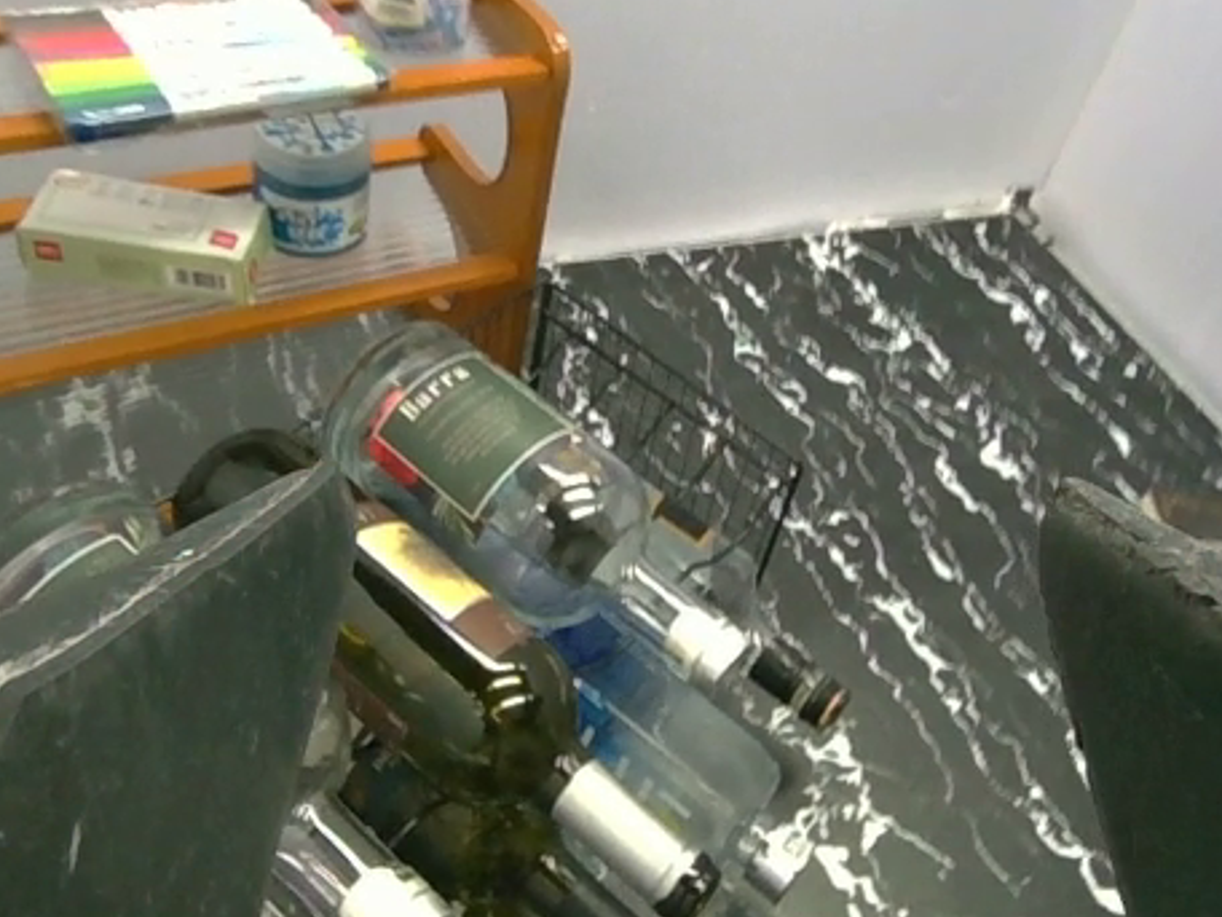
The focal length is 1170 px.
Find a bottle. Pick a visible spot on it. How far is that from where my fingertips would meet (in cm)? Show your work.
Where the fingertips would meet: pixel (689, 482), depth ≈ 14.9 cm
Bottle: pixel (456, 682), depth ≈ 46.9 cm
Ahead = object depth − fingertip depth = 46.9 − 14.9 = 32.0 cm
Right of the fingertips ≈ -9.9 cm
Down from the fingertips ≈ 11.9 cm
Total distance = √(ahead² + right² + down²) = √(32.0² + (-9.9)² + 11.9²) = 35.5 cm
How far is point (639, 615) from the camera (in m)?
0.53
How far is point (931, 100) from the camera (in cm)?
106.8
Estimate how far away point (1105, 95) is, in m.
1.13
